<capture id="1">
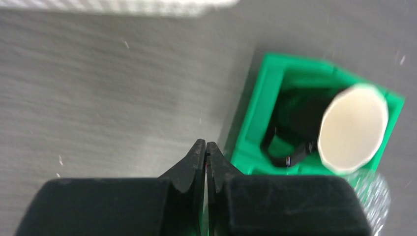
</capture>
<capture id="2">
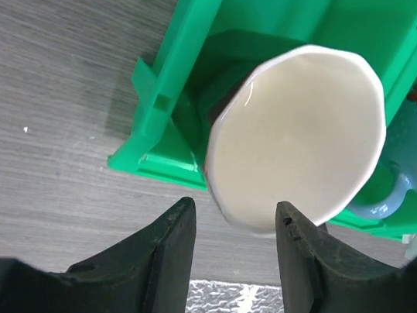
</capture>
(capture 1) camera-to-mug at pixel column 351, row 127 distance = 8 inches.
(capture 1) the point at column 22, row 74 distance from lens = 8 inches.
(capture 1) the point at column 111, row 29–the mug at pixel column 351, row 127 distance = 10 inches.
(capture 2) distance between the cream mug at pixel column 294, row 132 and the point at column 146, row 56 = 4 inches.
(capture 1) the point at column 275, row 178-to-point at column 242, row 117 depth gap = 10 inches.
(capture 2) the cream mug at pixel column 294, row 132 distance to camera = 6 inches.
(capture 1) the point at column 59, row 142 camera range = 9 inches.
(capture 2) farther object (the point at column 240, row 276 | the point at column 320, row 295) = The point at column 240, row 276.
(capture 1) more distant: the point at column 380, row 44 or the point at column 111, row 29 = The point at column 380, row 44.
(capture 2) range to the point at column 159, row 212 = 10 inches.
